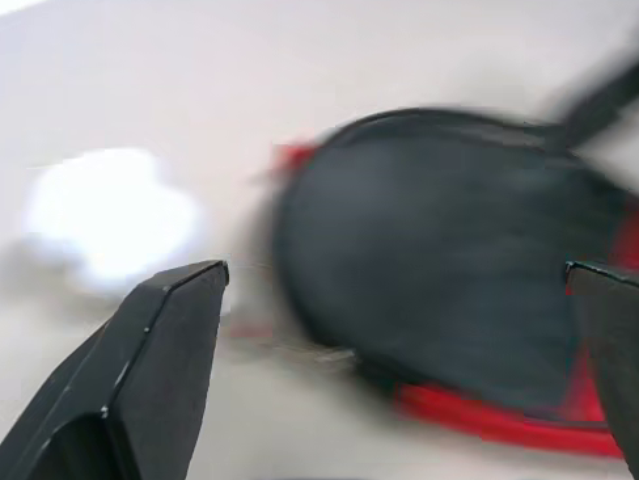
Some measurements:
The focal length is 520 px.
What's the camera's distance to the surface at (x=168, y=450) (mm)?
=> approximately 73 mm
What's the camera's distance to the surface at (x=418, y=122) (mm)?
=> approximately 295 mm
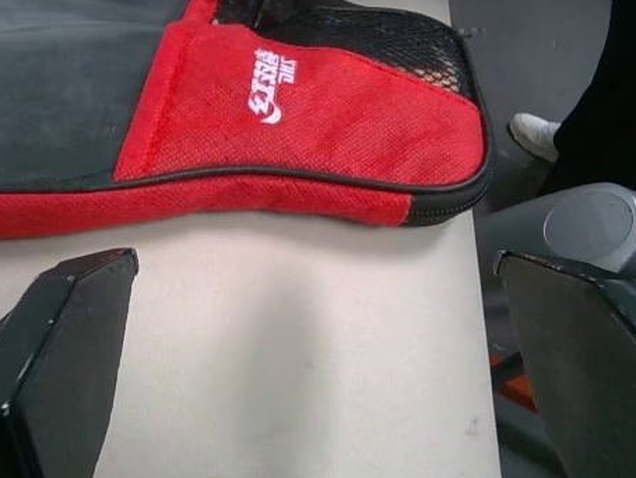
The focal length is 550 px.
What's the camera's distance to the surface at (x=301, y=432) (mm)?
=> approximately 155 mm
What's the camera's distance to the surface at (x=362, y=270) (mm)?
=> approximately 188 mm
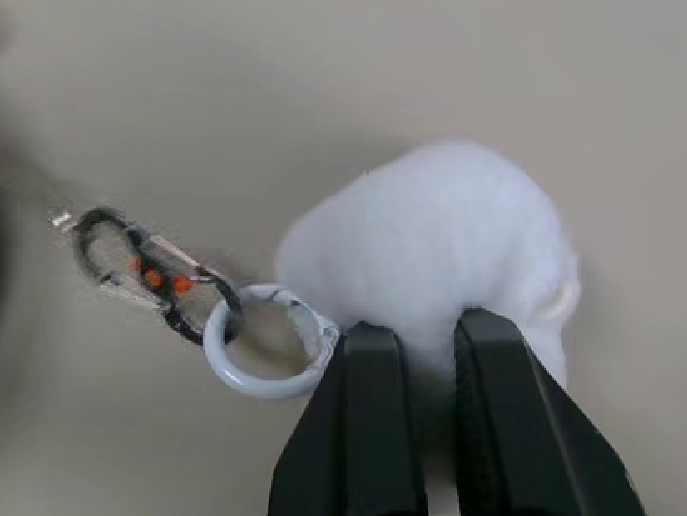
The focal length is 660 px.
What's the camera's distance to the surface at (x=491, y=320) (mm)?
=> approximately 82 mm
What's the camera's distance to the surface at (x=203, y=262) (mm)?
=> approximately 115 mm
